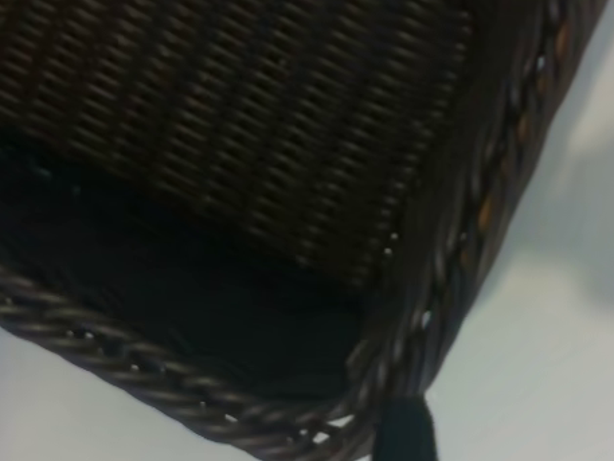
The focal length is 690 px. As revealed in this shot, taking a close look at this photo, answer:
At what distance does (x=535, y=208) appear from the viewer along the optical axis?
29.3 centimetres

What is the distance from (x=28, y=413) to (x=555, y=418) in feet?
0.74

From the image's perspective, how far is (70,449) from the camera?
306 mm

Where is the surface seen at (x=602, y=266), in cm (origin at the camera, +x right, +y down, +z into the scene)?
(11.9, 1.4, 28.1)

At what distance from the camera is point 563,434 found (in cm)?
26.9

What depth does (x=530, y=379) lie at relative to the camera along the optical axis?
277 millimetres

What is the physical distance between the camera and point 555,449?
26.9 cm

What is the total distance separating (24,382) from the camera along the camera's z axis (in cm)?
31.9

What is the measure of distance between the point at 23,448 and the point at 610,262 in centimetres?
26.4

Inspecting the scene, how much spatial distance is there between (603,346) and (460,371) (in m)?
0.06

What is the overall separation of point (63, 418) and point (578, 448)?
0.22m

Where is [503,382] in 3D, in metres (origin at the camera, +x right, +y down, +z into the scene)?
(0.078, 0.060, 0.279)

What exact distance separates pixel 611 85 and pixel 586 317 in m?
0.10

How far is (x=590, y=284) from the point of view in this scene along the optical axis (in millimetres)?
281

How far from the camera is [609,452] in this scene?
0.867ft

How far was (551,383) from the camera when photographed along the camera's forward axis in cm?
27.5

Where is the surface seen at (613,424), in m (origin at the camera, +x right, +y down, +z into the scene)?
(0.115, 0.073, 0.266)
